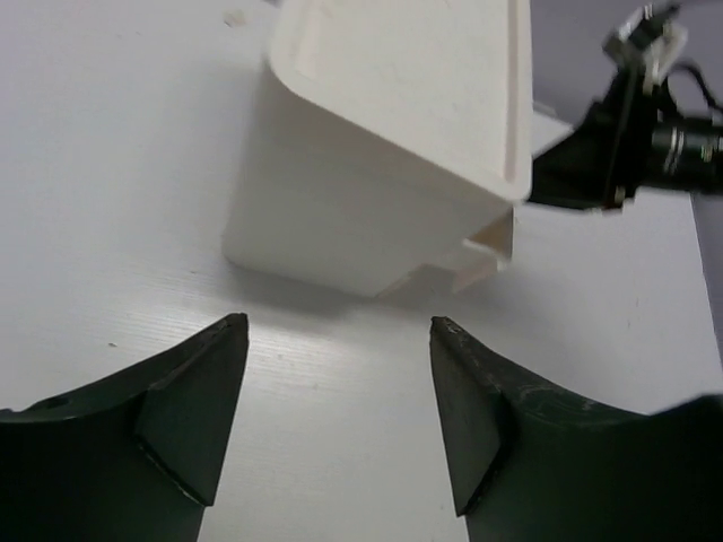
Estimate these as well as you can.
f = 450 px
Compute the norm of the vector from the cabinet near column 384, row 147 to the surface at column 383, row 444.
Options: 59.9 cm | 33.0 cm
-> 33.0 cm
how far away is the surface at column 383, row 444 from the camera in this shot
Options: 25.2 cm | 47.1 cm
-> 47.1 cm
Which lies at a shorter distance from the camera: the cabinet near column 384, row 147 or the surface at column 425, row 42?
Options: the surface at column 425, row 42 | the cabinet near column 384, row 147
-> the cabinet near column 384, row 147
camera distance: the surface at column 357, row 346 less than the surface at column 199, row 457?
Options: Yes | No
-> No
What's the straight distance from the surface at column 199, row 457 over to the surface at column 425, row 42?
Options: 18.5 cm | 32.6 cm
-> 32.6 cm
the depth at the surface at column 54, row 24?
Options: 48.8 cm | 105.5 cm
-> 48.8 cm
Straight-line distance, the surface at column 674, row 287 to the surface at column 357, row 346?
Options: 56.5 cm | 86.7 cm
-> 56.5 cm
How far is the surface at column 674, row 287 from where the picture was taken?
Options: 113.0 cm | 179.1 cm | 71.3 cm
-> 71.3 cm
